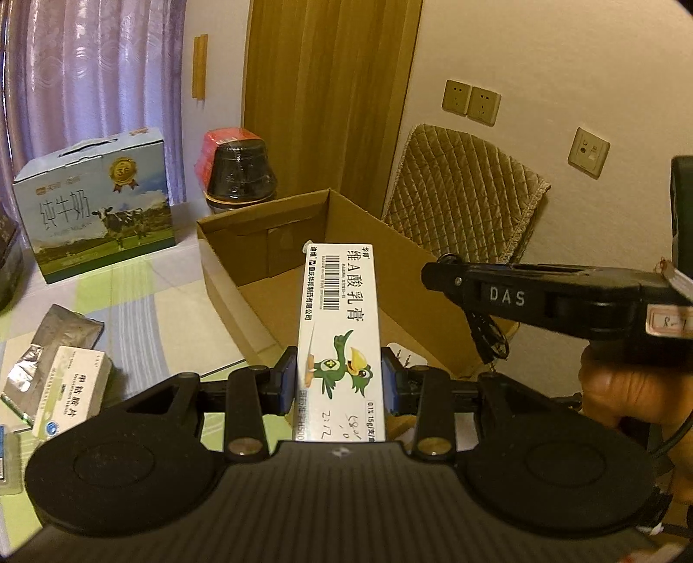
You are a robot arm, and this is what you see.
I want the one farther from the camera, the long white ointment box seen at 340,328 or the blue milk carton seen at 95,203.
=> Of the two, the long white ointment box seen at 340,328 and the blue milk carton seen at 95,203, the farther is the blue milk carton.
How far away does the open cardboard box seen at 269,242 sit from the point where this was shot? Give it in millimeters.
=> Measured from the camera, the open cardboard box seen at 269,242 is 458 millimeters away.
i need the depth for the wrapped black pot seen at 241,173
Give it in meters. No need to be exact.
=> Relative to the camera, the wrapped black pot seen at 241,173 sits at a depth of 0.49 meters.
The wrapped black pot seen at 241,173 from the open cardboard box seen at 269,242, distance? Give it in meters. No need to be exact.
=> From the wrapped black pot seen at 241,173 to the open cardboard box seen at 269,242 it is 0.13 meters.
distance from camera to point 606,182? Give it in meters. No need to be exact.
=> Point 606,182 sits 0.50 meters from the camera.
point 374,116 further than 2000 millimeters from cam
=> No
